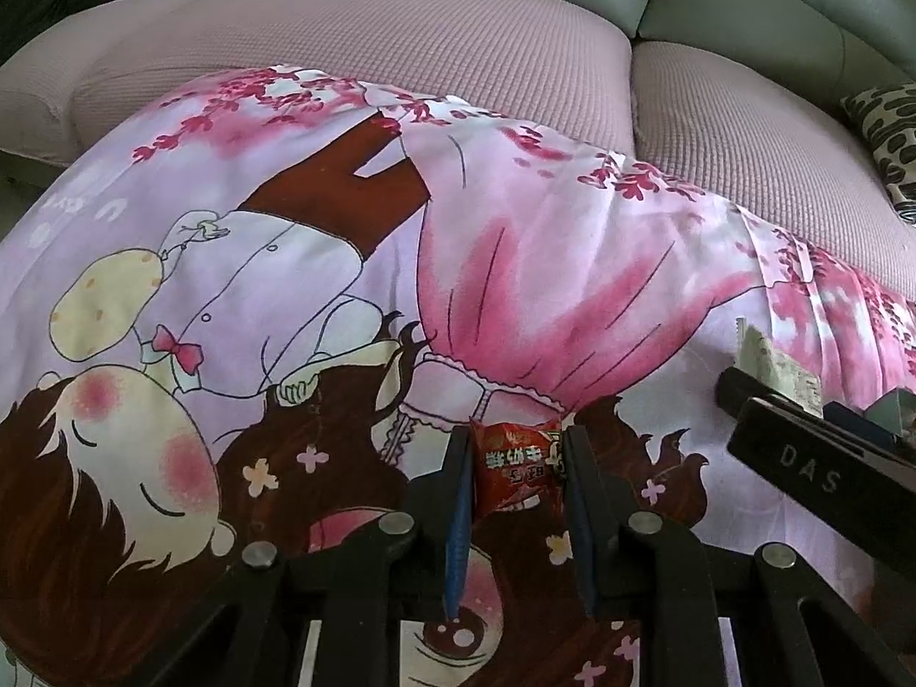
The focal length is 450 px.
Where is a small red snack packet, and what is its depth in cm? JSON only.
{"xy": [516, 466], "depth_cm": 10.3}
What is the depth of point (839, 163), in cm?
43.5
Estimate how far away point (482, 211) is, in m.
0.219
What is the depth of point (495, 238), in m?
0.210
